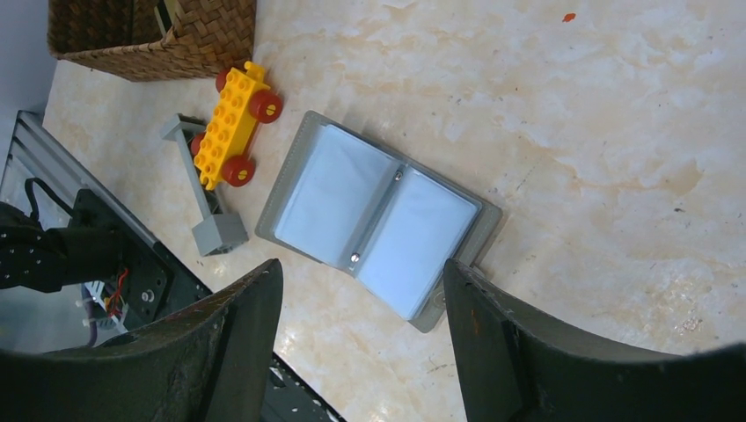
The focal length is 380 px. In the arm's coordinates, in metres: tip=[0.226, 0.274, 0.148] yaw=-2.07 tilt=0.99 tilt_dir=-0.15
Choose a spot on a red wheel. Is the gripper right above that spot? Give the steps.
Red wheel: pixel (265, 103)
Spot straight below the gripper: (448, 249)
Error right in the image ≈ -0.155 m
Error up in the image ≈ 0.118 m
Image right, in the arm's axes = (cos(yaw), sin(yaw)) = (cos(-2.07), sin(-2.07)) = (-0.479, -0.878)
Image up, in the arm's axes = (-sin(yaw), cos(yaw)) = (0.878, -0.479)
Move = error right × image right + error up × image up = -0.155 × (-0.479, -0.878) + 0.118 × (0.878, -0.479) = (0.178, 0.080) m
Target = tip + move = (0.226, 0.274) + (0.178, 0.080) = (0.404, 0.354) m
Length of the move = √(0.178² + 0.080²) = 0.195 m
Lined up (within 0.02 m)? 0.195 ≥ 0.02, so no
